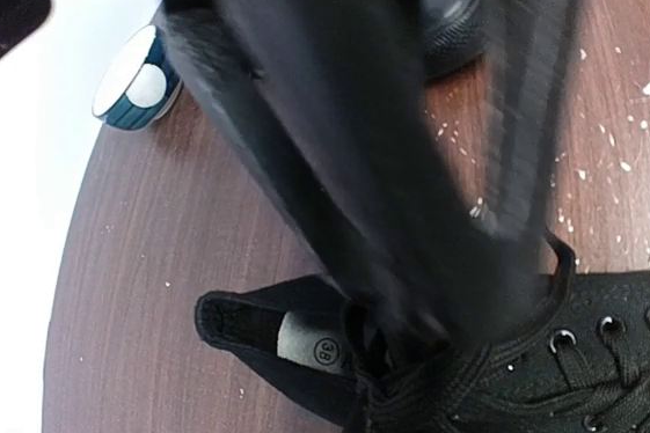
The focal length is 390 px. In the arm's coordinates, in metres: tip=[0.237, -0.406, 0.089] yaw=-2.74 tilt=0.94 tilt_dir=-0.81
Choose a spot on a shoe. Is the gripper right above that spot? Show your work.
Shoe: at (607, 388)
Going straight down, the gripper lands at: (460, 390)
Offset right in the picture: about 0.059 m
Offset up in the picture: about -0.001 m
Picture right, in the arm's axes = (cos(yaw), sin(yaw)) = (cos(-2.74), sin(-2.74)) = (-0.920, -0.391)
Picture up, in the arm's axes = (-sin(yaw), cos(yaw)) = (0.391, -0.920)
Move = offset right * picture right + offset up * picture up = 0.059 * (-0.920, -0.391) + (-0.001) * (0.391, -0.920) = (-0.055, -0.022) m
Goal = tip + move = (0.237, -0.406) + (-0.055, -0.022) = (0.182, -0.428) m
Length of the move = sqrt((-0.055)^2 + (-0.022)^2) = 0.059 m
Lined up (within 0.02 m)? 0.059 >= 0.02, so no
